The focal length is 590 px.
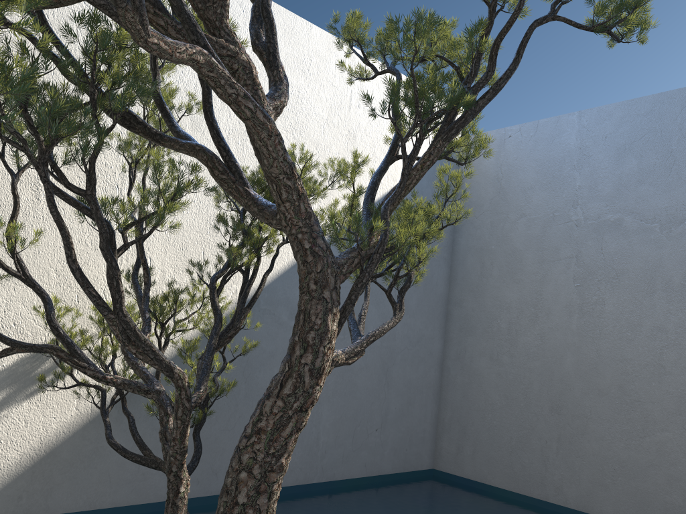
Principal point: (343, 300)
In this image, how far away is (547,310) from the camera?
423cm

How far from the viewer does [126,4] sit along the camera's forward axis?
112 centimetres

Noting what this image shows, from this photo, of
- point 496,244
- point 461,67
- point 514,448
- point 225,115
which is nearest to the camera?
point 461,67

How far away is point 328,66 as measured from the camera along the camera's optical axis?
3.97 metres

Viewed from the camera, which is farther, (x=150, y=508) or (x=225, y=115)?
(x=225, y=115)

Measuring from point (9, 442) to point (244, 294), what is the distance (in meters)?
1.32

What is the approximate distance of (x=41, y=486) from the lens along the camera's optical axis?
9.21ft

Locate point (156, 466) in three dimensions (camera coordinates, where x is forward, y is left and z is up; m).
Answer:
(2.37, 0.75, -0.67)

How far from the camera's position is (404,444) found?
179 inches

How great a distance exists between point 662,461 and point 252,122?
331 cm

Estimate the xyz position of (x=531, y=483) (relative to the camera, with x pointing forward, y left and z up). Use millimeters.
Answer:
(4162, -1325, -1291)

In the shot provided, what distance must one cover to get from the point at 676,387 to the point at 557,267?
1106 millimetres

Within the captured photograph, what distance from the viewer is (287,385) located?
1.57m

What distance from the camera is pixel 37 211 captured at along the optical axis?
2774mm

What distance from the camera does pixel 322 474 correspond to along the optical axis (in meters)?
4.00

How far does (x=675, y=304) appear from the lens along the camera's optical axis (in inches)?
142

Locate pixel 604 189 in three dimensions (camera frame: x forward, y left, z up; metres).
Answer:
(4.02, -1.78, 0.75)

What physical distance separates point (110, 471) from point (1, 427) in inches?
22.7

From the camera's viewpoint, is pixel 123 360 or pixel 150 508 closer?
pixel 123 360

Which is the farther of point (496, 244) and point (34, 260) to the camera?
point (496, 244)

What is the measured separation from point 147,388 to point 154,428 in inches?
49.1

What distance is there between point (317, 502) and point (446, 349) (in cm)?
176

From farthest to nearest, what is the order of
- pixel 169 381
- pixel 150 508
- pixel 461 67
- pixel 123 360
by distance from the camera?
pixel 150 508 → pixel 123 360 → pixel 169 381 → pixel 461 67
